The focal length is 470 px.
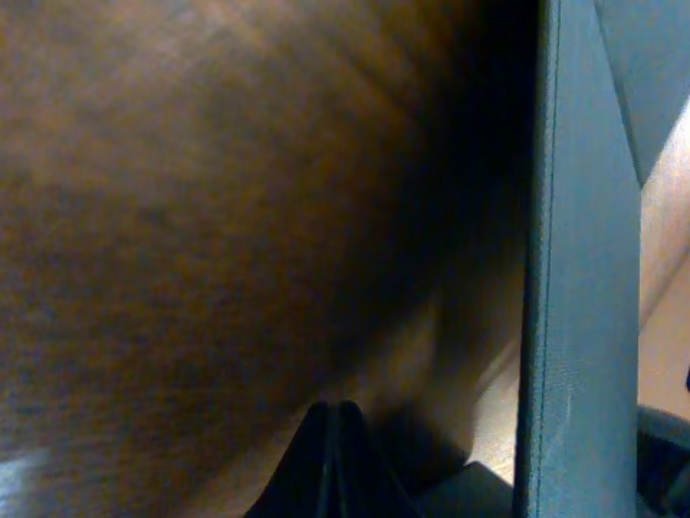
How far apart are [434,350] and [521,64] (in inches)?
3.49

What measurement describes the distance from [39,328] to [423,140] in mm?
78

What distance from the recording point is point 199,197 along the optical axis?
67 mm

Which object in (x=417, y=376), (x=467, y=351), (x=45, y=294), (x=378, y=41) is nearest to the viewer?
(x=45, y=294)

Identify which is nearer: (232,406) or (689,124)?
(232,406)

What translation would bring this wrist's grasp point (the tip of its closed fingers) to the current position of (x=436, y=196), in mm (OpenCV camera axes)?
(24, -49, 18)

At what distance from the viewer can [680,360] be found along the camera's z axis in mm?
799

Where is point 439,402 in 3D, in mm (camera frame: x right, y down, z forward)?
(36, 55, 178)

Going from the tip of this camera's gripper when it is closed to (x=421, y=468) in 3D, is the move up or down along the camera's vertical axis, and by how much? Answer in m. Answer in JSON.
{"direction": "down", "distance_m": 0.055}

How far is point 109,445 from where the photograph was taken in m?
0.075

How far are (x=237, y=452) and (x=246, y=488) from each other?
0.049ft

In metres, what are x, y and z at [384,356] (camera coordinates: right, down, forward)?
(0.011, 0.027, 0.130)

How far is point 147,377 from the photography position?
7.4cm

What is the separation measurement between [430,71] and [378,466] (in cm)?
7.2

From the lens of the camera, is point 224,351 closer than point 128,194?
No

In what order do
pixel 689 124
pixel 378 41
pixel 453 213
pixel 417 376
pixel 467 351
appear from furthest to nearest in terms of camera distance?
pixel 689 124 > pixel 467 351 > pixel 417 376 > pixel 453 213 > pixel 378 41

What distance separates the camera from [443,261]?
132 mm

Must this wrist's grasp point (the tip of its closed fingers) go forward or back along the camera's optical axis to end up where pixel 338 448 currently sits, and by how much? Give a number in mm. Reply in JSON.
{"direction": "back", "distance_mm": 24}

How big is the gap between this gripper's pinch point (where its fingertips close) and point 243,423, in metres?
0.019

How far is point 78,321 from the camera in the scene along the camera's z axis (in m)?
0.062

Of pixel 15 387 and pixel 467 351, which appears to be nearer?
pixel 15 387

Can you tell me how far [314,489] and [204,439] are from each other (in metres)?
0.039

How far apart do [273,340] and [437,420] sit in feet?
0.382

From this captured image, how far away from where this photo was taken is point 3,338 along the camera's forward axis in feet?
0.183

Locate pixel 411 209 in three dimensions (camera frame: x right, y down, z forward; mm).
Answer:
(15, -11, 108)

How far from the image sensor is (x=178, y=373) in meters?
0.078

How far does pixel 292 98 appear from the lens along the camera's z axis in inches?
2.80
